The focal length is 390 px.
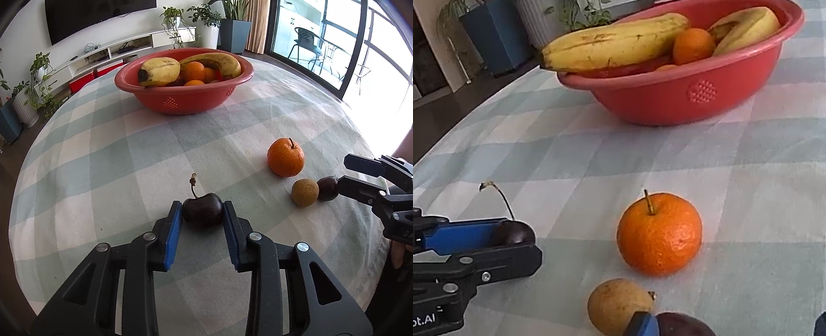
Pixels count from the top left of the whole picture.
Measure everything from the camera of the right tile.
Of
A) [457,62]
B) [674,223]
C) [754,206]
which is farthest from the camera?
[457,62]

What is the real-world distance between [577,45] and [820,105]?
17.0cm

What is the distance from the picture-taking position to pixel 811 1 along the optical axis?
1.407 feet

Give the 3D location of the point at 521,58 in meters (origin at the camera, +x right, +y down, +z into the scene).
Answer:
(-0.712, -0.752, 2.550)

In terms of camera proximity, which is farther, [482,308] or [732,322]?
[482,308]

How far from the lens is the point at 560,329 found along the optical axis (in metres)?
0.171

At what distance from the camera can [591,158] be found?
279 millimetres

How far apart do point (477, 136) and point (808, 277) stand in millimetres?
368

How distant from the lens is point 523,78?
0.541 metres

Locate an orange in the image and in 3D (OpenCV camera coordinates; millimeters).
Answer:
(660, 235), at (17, 28, 158)

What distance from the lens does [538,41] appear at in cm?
233.8

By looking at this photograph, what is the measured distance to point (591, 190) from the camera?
248mm

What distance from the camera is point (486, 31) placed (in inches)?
93.11

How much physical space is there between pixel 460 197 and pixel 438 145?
18.7cm

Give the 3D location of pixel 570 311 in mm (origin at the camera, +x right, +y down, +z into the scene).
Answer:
(-26, 67, 177)

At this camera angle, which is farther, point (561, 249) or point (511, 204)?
point (511, 204)

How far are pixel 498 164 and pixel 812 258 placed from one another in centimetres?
27.3

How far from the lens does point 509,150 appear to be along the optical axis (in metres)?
0.350

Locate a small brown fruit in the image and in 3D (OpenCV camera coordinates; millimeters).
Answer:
(617, 306), at (-2, 53, 143)
